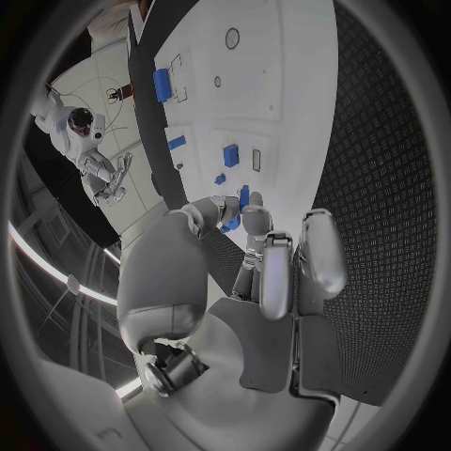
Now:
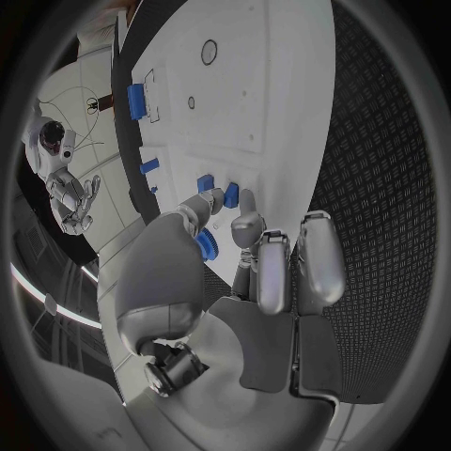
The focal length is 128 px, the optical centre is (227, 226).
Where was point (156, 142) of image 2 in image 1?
[182, 121]
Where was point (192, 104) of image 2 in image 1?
[218, 83]
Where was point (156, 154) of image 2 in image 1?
[182, 132]
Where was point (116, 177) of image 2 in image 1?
[139, 162]
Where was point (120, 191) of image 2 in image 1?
[142, 176]
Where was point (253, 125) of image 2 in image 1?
[272, 98]
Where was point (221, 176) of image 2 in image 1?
[244, 144]
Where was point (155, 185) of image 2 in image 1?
[180, 162]
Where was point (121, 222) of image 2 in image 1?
[143, 205]
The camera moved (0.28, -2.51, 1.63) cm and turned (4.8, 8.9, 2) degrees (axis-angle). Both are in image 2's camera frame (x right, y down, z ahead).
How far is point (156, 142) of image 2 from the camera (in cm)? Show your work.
Match in image 1: (182, 121)
Lens distortion: too large to triangulate
Estimated depth ~ 22.4 cm
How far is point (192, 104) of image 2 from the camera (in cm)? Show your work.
Match in image 1: (218, 83)
Lens distortion: too large to triangulate
Estimated depth ~ 12.0 cm
